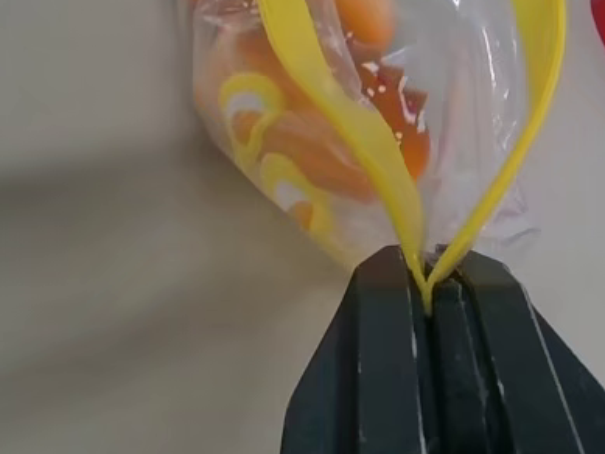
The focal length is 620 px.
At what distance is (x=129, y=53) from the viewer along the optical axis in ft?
0.596

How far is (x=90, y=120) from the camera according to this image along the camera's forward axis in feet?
0.550

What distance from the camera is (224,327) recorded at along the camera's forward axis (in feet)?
0.545

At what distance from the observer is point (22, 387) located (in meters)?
0.136

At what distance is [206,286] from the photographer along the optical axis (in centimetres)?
16.7

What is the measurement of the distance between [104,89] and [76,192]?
0.109 ft

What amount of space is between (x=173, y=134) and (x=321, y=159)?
0.058 meters

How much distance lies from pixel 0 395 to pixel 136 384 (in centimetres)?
2.8

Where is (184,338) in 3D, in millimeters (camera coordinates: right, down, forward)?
(-29, 28, 159)

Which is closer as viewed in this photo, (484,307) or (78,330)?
(484,307)

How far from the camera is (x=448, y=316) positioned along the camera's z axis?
0.071m

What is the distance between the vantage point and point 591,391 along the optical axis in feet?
0.205

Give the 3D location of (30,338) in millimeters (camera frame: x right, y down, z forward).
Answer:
(-59, 24, 140)

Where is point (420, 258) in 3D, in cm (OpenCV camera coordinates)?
(1.6, 0.4, 8.2)

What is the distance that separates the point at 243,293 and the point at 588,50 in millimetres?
319

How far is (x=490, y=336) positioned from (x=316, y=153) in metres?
0.080

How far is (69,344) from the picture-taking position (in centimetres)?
14.4

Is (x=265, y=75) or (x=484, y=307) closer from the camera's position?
(x=484, y=307)

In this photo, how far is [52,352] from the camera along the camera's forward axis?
0.141m

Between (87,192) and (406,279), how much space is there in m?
0.107

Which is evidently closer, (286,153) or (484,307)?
(484,307)
